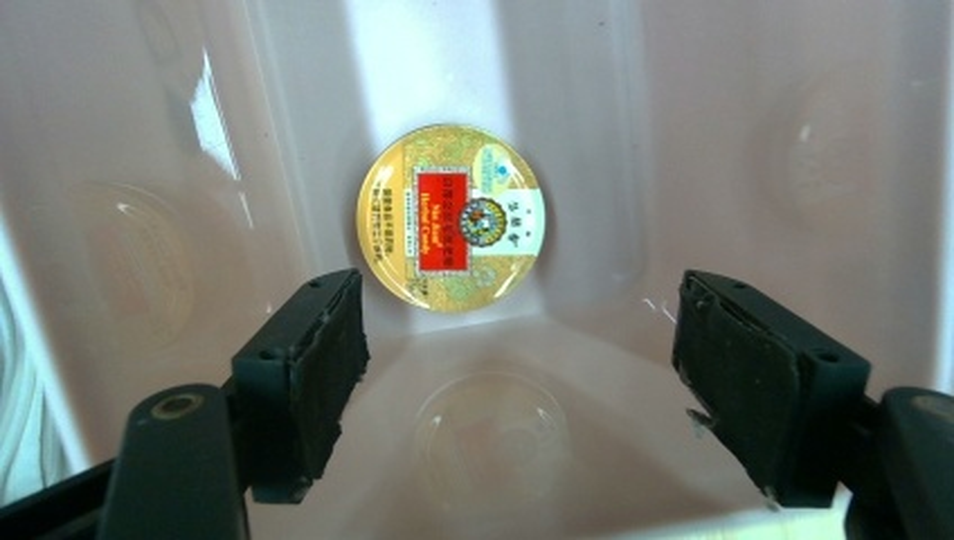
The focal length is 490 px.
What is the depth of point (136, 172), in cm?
19.5
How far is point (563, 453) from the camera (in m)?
0.23
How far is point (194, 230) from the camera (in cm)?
20.1
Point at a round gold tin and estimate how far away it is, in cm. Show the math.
Pixel: (451, 214)
Opposite edges: (384, 153), (515, 283)
Size in pixels = √((515 - 384)² + (283 - 153)²) = 185 px
Actual size ≈ 6.7 cm
Depth = focal length × actual size / size in pixels = 490 × 6.7 / 185 = 17.7 cm
